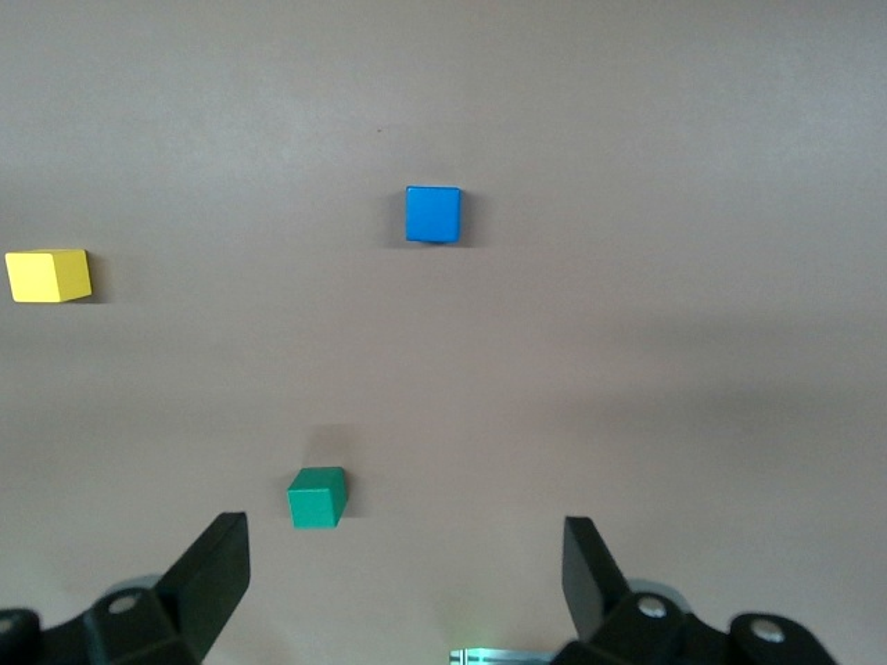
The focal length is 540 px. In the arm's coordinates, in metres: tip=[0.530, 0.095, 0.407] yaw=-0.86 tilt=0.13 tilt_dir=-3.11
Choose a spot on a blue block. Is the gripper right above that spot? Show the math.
Blue block: at (433, 207)
Where the gripper would land: (463, 307)
Offset right in the picture: about -0.025 m
Offset up in the picture: about 0.103 m
Picture right, in the arm's axes = (cos(yaw), sin(yaw)) = (cos(-0.86), sin(-0.86)) = (0.652, -0.758)
Picture up, in the arm's axes = (-sin(yaw), cos(yaw)) = (0.758, 0.652)
Move = offset right * picture right + offset up * picture up = -0.025 * (0.652, -0.758) + 0.103 * (0.758, 0.652) = (0.062, 0.086) m
New position = tip + move = (0.530, 0.095) + (0.062, 0.086) = (0.592, 0.181) m
Length of the move = sqrt(0.062^2 + 0.086^2) = 0.106 m
Lined up (within 0.02 m)? 0.106 >= 0.02, so no
